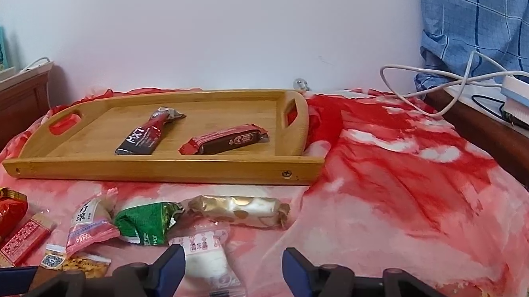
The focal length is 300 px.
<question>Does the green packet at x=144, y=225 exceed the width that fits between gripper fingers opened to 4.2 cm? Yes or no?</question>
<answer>no</answer>
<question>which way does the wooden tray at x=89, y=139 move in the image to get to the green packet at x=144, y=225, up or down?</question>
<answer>down</answer>
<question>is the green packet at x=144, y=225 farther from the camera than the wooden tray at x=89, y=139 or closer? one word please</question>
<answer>closer</answer>
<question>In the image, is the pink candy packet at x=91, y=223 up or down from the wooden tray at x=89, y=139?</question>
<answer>down</answer>
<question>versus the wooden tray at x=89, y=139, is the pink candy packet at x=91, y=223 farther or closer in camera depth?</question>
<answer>closer</answer>
